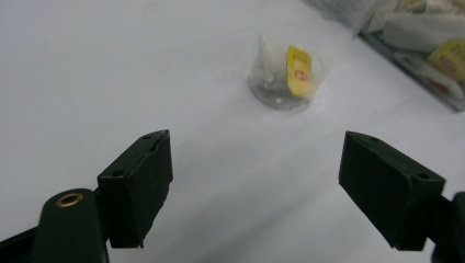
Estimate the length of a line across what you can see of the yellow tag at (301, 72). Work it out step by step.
True size ~ 3.2 cm
Edges: (301, 49), (301, 95)
Size in pixels = 95 - 49 = 46 px
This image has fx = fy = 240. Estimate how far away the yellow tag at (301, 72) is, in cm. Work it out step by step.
Distance = focal length * true size / size in pixels = 240 * 3.2 / 46 = 16.7 cm
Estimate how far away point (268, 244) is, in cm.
11.9
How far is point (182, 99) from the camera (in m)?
0.163
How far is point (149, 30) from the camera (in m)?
0.199
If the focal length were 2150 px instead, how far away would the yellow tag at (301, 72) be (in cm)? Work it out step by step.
Distance = focal length * true size / size in pixels = 2150 * 3.2 / 46 = 149.6 cm
